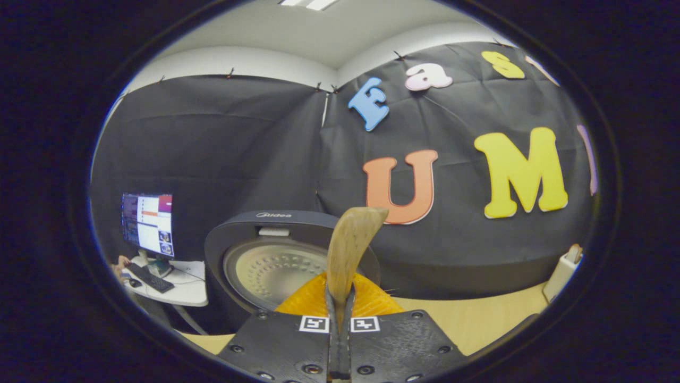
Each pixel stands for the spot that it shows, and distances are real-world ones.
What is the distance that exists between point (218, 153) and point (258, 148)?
27.3cm

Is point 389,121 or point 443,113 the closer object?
point 443,113

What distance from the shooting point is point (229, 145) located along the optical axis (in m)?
0.789

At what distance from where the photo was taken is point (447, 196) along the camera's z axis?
51.6cm

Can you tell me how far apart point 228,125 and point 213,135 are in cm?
11.3

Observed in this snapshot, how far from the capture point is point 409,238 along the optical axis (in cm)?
61.0

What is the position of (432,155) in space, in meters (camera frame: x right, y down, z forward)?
(0.345, -0.215, 0.551)

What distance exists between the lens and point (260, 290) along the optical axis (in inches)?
7.80

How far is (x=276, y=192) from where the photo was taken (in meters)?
0.860

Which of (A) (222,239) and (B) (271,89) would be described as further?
(B) (271,89)

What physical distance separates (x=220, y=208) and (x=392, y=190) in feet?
2.862

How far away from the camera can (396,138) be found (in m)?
0.662

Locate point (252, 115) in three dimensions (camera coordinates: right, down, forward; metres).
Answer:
(-0.468, -0.569, 0.752)

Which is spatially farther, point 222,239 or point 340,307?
point 222,239

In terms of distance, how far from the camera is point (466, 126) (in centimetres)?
43.6

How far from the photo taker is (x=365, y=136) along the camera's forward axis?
78.0 cm

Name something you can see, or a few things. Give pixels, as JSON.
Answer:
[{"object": "lid", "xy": [276, 266]}, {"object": "white box", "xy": [563, 268]}]

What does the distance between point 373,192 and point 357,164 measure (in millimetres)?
188
